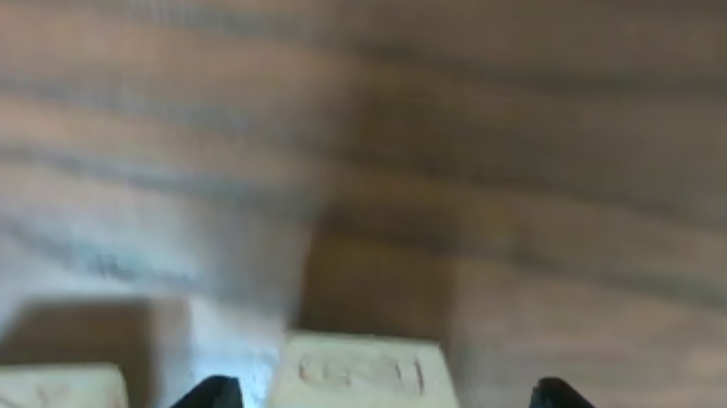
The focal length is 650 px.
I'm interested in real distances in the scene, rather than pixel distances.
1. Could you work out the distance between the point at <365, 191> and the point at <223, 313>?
Approximately 3.5 cm.
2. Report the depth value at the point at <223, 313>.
Approximately 12.1 cm.
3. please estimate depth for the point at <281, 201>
Approximately 11.7 cm.
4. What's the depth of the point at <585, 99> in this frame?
Approximately 11.4 cm.
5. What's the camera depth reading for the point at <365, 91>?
Approximately 11.4 cm.
